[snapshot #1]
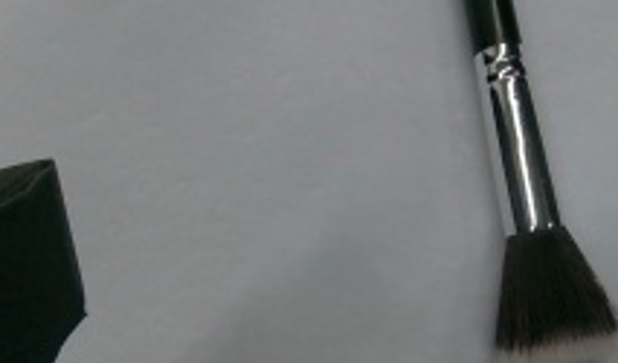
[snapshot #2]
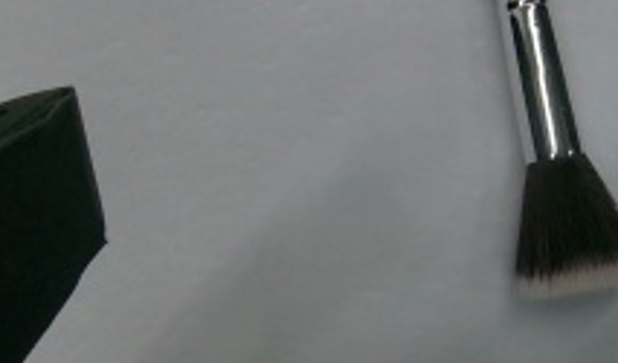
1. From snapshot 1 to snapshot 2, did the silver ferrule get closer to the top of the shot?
yes
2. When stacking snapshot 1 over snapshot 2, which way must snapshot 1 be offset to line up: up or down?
up
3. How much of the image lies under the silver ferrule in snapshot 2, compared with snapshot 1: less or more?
more
